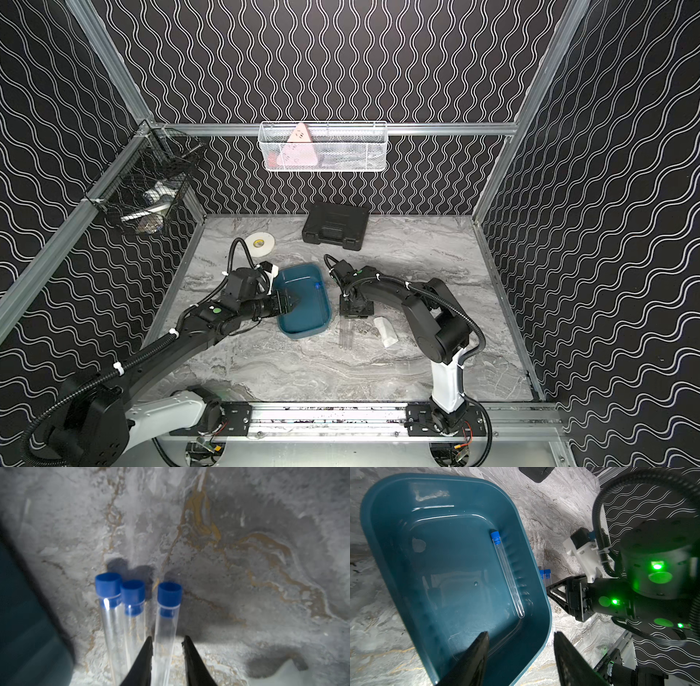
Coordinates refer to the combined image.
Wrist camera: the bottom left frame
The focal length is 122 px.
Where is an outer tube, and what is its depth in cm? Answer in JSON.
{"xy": [166, 618], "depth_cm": 8.7}
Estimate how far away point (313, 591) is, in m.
0.081
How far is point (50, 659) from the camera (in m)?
0.089
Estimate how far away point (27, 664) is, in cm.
7.5
